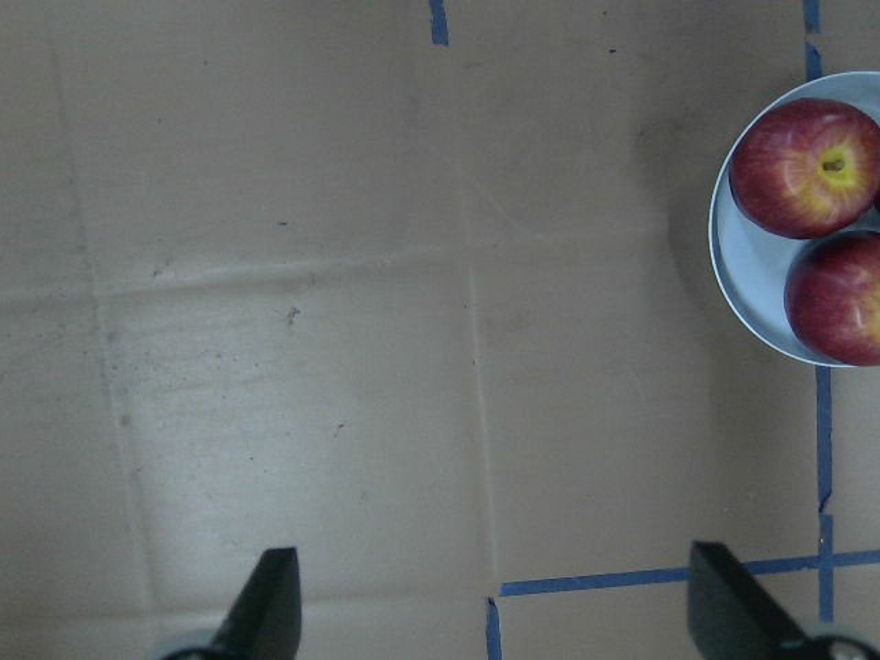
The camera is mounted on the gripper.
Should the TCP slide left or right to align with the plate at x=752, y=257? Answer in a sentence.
Relative to the end effector, the plate at x=752, y=257 falls on the right.
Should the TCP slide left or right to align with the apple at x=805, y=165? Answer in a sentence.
Relative to the end effector, the apple at x=805, y=165 falls on the right.
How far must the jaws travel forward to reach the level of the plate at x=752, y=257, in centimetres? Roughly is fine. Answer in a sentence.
The axial distance from the jaws to the plate at x=752, y=257 is 26 centimetres.
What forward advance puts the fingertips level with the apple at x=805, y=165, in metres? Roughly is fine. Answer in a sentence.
The approach depth from the fingertips to the apple at x=805, y=165 is about 0.20 metres.
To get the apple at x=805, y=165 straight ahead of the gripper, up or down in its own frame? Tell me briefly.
Move up.
